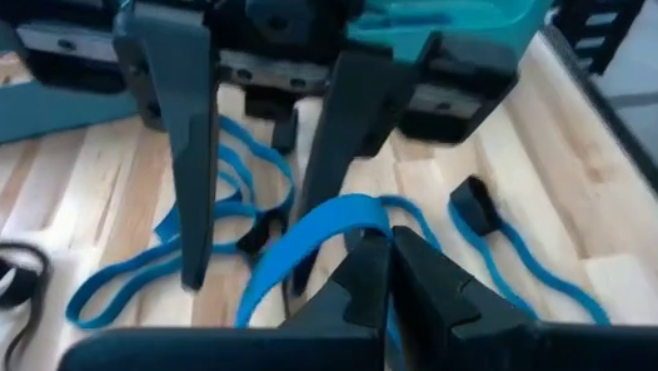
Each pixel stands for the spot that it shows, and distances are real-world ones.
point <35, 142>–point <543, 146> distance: 52.0 cm
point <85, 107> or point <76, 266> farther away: point <85, 107>
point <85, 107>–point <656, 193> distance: 55.1 cm
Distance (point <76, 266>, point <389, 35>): 35.0 cm
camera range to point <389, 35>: 40.3 cm
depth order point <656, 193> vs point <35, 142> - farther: point <35, 142>
